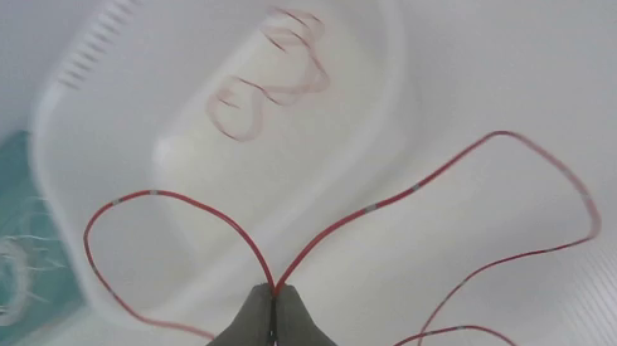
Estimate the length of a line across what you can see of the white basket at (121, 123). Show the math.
Physical span ≈ 29.1 cm
Opposite edges: (103, 6), (320, 227)
Apparent span = √((320 − 103)² + (227 − 6)²) = 310 px
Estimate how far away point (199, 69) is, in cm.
54.0
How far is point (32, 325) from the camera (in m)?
0.628
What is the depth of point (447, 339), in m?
0.402
